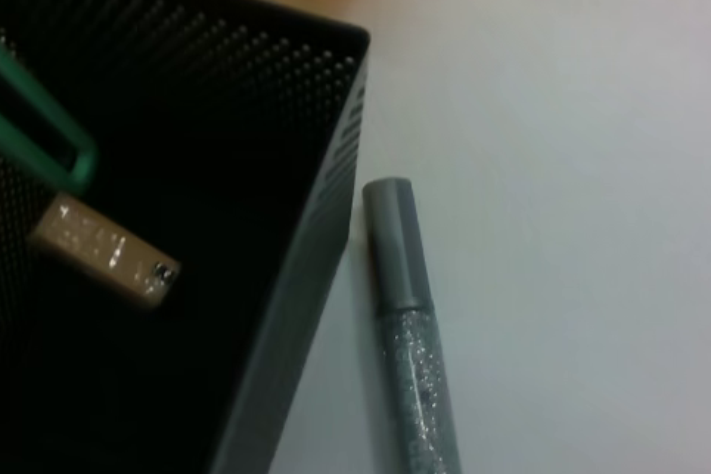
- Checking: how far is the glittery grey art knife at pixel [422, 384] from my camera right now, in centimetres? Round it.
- The depth is 21 centimetres.
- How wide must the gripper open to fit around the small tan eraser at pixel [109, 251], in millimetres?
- I'd say 12 millimetres.
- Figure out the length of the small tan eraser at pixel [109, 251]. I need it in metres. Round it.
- It measures roughly 0.03 metres.
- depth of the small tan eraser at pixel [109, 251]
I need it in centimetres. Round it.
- Its depth is about 20 centimetres.
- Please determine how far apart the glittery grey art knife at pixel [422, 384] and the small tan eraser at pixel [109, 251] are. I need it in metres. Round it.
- Just about 0.08 metres.
